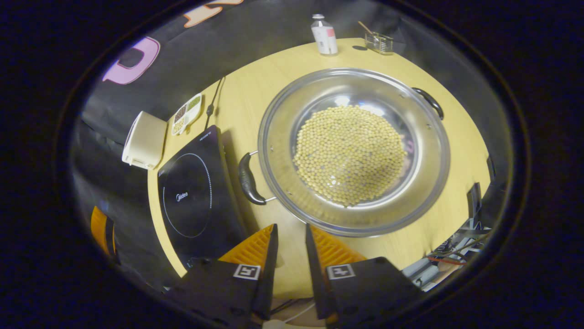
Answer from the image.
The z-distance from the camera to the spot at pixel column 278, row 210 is 24.4 centimetres.
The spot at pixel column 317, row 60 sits 32.2 centimetres from the camera.
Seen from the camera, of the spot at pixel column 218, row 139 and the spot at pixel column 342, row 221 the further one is the spot at pixel column 218, row 139.
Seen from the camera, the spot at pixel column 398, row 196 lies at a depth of 18.7 centimetres.
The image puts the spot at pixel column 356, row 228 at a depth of 16.7 centimetres.
